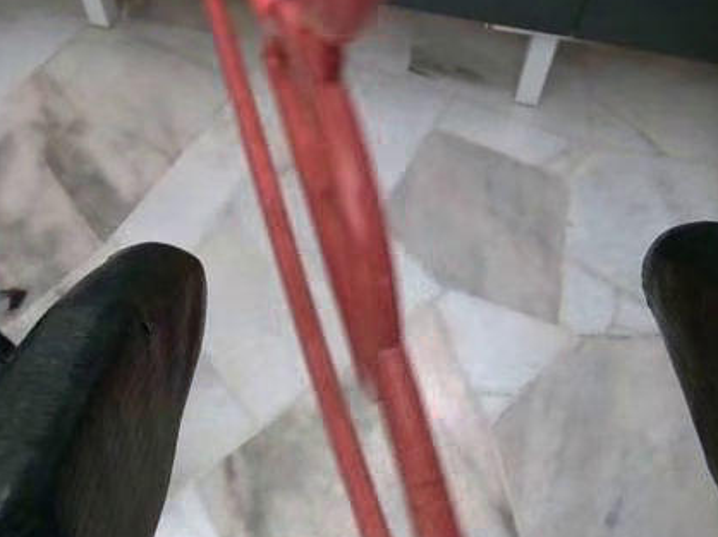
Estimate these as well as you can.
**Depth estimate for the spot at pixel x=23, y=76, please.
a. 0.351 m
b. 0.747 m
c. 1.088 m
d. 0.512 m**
c.

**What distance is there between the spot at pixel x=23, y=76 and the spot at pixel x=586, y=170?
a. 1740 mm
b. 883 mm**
b.

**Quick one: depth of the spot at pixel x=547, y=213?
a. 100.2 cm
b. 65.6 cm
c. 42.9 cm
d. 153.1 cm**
a.

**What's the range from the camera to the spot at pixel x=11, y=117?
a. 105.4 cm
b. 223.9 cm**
a.

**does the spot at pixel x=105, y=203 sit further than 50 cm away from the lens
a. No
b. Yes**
b.

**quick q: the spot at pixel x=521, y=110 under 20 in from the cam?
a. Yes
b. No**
b.

